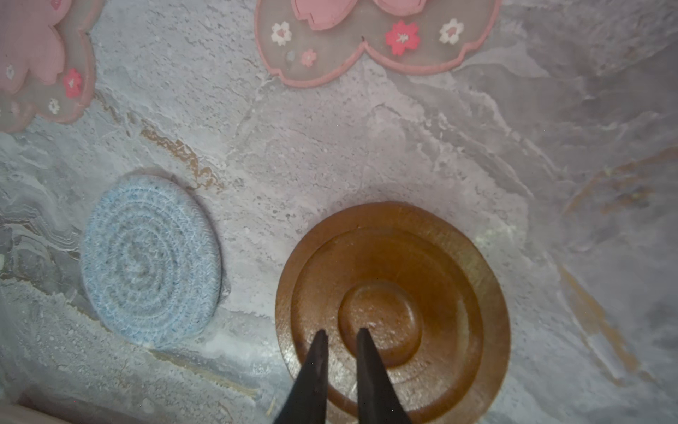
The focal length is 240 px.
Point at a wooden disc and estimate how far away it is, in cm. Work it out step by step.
Location: (385, 270)
Opposite edges: (275, 313), (507, 313)
Size in pixels = 507 - 275 = 232 px
Physical size ≈ 10.8 cm
Distance = focal length · physical size / size in pixels = 240 · 10.8 / 232 = 11.2 cm
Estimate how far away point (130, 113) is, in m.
0.157
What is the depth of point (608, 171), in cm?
9.9
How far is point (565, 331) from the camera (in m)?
0.105
